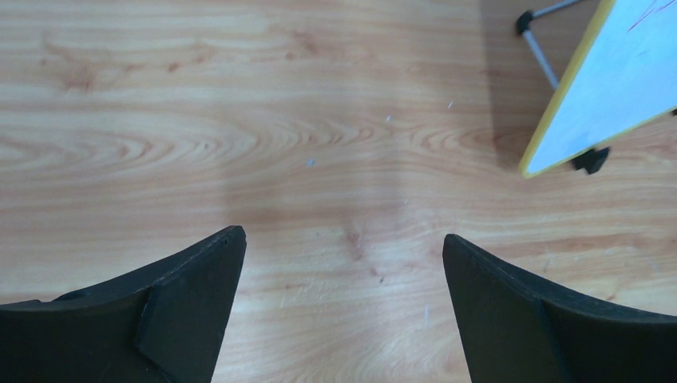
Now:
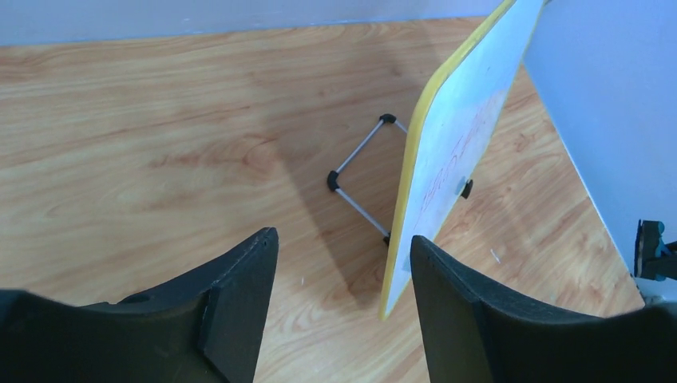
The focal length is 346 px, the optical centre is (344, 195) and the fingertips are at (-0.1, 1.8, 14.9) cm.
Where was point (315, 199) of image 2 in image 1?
[497, 34]
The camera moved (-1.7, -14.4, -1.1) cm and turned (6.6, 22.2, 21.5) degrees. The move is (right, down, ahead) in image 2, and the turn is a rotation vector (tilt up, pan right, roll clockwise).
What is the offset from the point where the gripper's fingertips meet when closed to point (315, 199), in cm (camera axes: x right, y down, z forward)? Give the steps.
Same point in image 1: (497, 34)
Lens distortion: small
Corrected for the turn = (497, 34) rotated by (-6.6, -22.2, -21.5) degrees = (299, 71)
Parallax in y = 71 - 199 = -128 px
Pixels from centre = 71 - 195 = -124 px
Depth = (focal length × move down - pixels from centre × move ahead) / parallax = (346 × (-14.4) - (-124) × (-1.1)) / (-128) = (-4982.4 - 136.4) / (-128) = -5118.8 / (-128) = 40.0 cm
Right of the camera = (x - centre x) × depth / focal length = (315 - 344) × 40.0 / 346 = -3.4 cm
Down from the camera = (y - centre y) × depth / focal length = (199 - 195) × 40.0 / 346 = 0.5 cm
Offset = (right, down, depth) - fingertips = (-3.4, 0.5, 40.0) - (-0.1, 1.8, 14.9) = (-3.3, -1.3, 25.1) cm
Between the fingers? no
